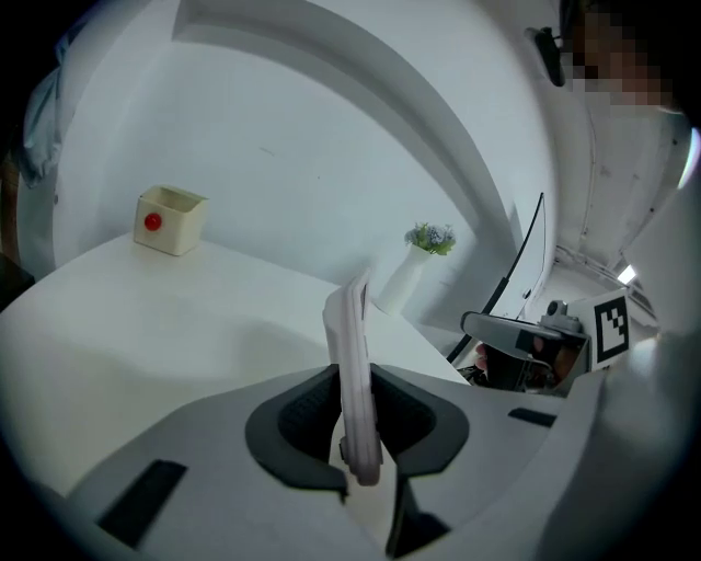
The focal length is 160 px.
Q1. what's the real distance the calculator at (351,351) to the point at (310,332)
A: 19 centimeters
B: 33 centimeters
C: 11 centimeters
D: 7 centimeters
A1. A: 19 centimeters

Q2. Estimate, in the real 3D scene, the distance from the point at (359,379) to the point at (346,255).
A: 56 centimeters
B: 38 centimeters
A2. A: 56 centimeters

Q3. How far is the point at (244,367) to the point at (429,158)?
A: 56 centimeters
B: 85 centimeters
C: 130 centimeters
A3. B: 85 centimeters

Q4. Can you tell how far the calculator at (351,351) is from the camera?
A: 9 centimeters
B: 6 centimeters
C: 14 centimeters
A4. A: 9 centimeters

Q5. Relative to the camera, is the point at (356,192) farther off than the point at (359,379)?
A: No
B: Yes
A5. B: Yes

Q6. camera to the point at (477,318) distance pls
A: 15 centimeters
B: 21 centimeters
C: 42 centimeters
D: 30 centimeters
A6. A: 15 centimeters

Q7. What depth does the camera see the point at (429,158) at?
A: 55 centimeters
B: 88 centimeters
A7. A: 55 centimeters

